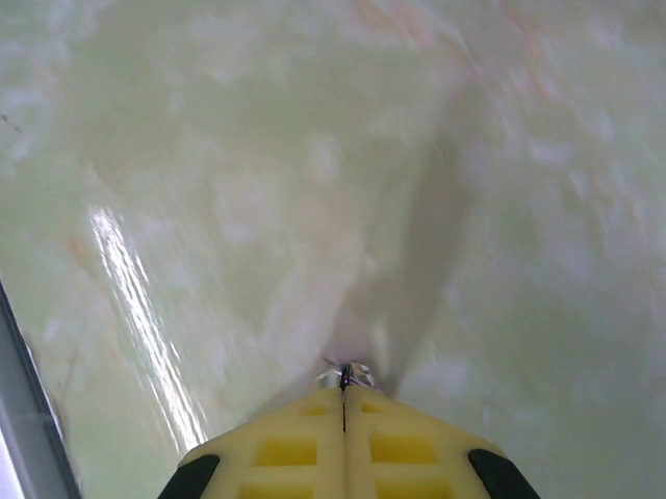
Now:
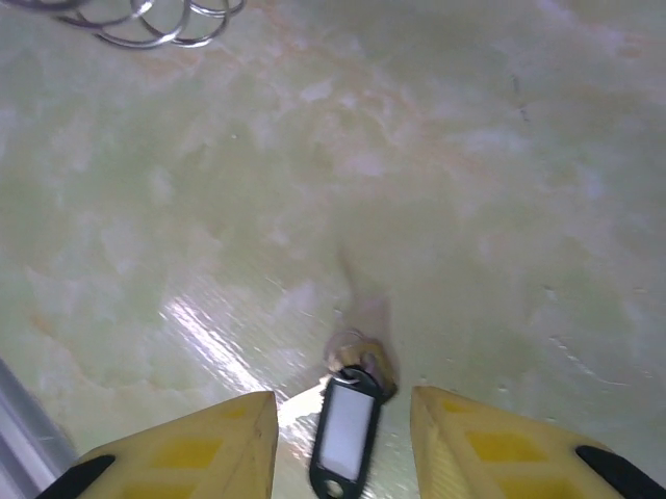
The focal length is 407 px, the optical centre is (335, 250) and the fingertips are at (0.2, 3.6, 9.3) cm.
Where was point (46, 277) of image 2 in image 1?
[113, 191]
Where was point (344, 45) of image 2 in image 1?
[594, 119]
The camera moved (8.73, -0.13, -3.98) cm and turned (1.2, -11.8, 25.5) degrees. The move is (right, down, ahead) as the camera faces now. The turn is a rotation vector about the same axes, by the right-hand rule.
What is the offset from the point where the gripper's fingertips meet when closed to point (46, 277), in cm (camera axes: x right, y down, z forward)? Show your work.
Match in image 1: (113, 191)
Lens distortion: small
Without the rotation = (113, 191) rotated by (-1.2, 11.8, -25.5) degrees = (208, 279)
Shift in x = 208 - 46 = 162 px
Pixels from centre = 208 - 335 = -127 px
Depth = (focal length * move right - pixels from centre * move ahead) / shift = (407 * 8.73 - (-127) * (-3.98)) / 162 = (3553.11 - 505.46) / 162 = 3047.65 / 162 = 18.8 cm
Right of the camera ≈ -13.6 cm
Down from the camera ≈ 1.3 cm
Offset = (right, down, depth) - fingertips = (-13.6, 1.3, 18.8) - (0.2, 3.6, 9.3) = (-13.8, -2.3, 9.5) cm
Between the fingers? no
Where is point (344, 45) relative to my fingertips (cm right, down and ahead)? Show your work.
Match in image 1: (594, 119)
Lens distortion: small
Without the rotation = (594, 119) rotated by (-1.2, 11.8, -25.5) degrees = (626, -23)
Shift in x = 626 - 344 = 282 px
Pixels from centre = 626 - 335 = 291 px
Depth = (focal length * move right - pixels from centre * move ahead) / shift = (407 * 8.73 - 291 * (-3.98)) / 282 = (3553.11 - (-1158.18)) / 282 = 4711.29 / 282 = 16.7 cm
Right of the camera = (x - centre x) * depth / focal length = (344 - 335) * 16.7 / 407 = 0.4 cm
Down from the camera = (y - centre y) * depth / focal length = (45 - 250) * 16.7 / 407 = -8.4 cm
Offset = (right, down, depth) - fingertips = (0.4, -8.4, 16.7) - (0.2, 3.6, 9.3) = (0.2, -12.0, 7.4) cm
Between the fingers? no
